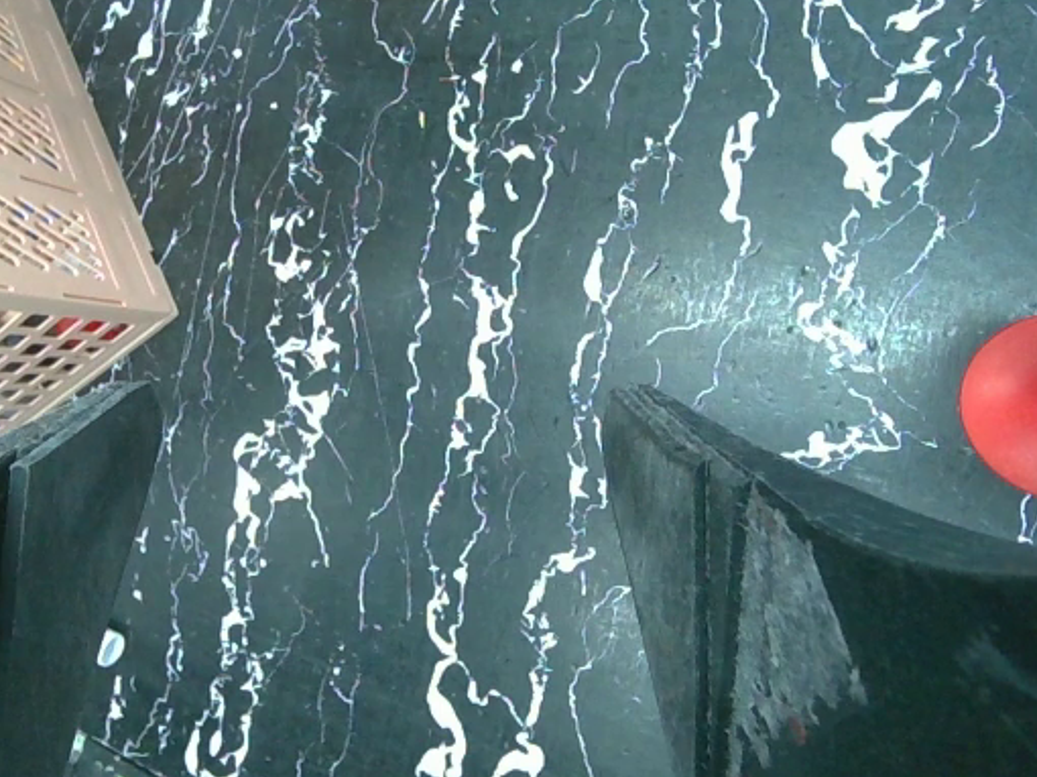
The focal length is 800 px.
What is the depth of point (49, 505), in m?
0.106
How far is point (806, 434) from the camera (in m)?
0.350
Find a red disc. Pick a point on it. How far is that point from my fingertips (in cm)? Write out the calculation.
Where the fingertips would meet: at (372, 396), depth ~ 14.9 cm
Red disc: at (1013, 385), depth ~ 31.5 cm
Ahead = object depth - fingertip depth = 31.5 - 14.9 = 16.6 cm
Right of the fingertips ~ 24.6 cm
Down from the fingertips ~ 1.5 cm
Distance = sqrt(ahead**2 + right**2 + down**2) = sqrt(16.6**2 + 24.6**2 + 1.5**2) = 29.7 cm
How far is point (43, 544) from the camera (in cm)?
10.4
